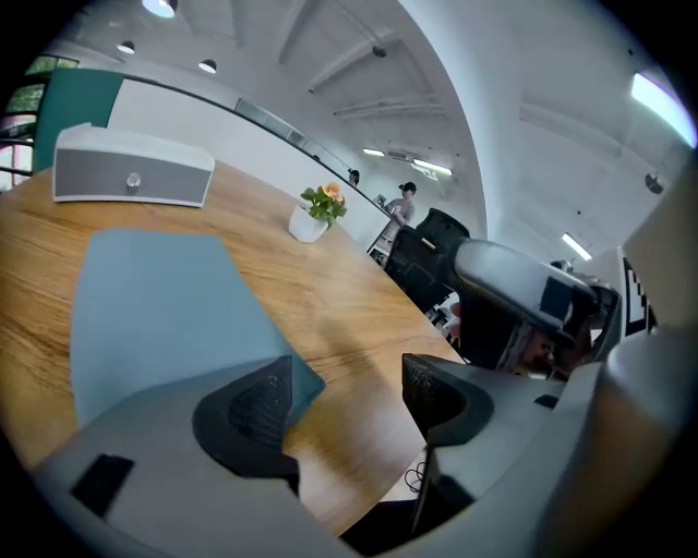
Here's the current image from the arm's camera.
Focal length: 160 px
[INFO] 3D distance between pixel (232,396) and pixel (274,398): 2.9cm
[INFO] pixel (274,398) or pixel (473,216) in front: pixel (274,398)
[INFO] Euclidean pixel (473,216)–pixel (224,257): 520.0cm
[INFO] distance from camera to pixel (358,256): 62.7cm
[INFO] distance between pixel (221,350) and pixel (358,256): 55.9cm
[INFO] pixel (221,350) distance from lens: 10.1cm
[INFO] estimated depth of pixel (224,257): 17.6cm
